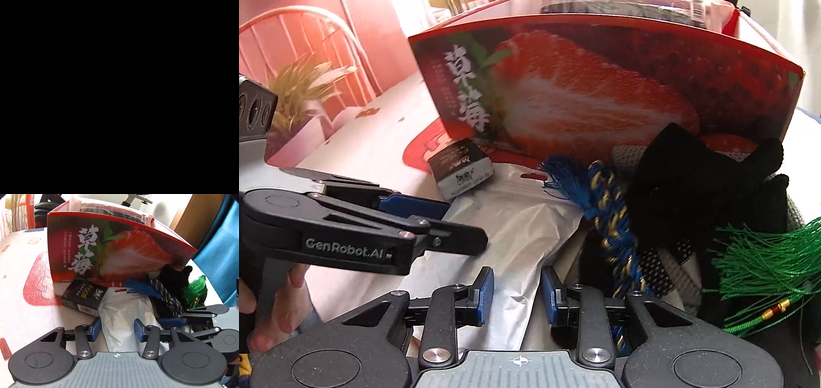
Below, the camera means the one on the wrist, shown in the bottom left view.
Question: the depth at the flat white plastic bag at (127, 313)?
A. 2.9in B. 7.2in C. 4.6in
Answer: B

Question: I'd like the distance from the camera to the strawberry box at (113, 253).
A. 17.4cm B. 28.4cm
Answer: A

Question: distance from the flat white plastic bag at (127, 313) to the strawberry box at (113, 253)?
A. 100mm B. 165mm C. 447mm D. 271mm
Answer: A

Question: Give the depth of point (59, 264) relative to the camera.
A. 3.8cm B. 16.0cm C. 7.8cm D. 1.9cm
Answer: B

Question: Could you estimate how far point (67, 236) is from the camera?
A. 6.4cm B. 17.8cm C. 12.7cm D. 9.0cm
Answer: C

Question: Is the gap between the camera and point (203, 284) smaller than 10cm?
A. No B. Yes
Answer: A

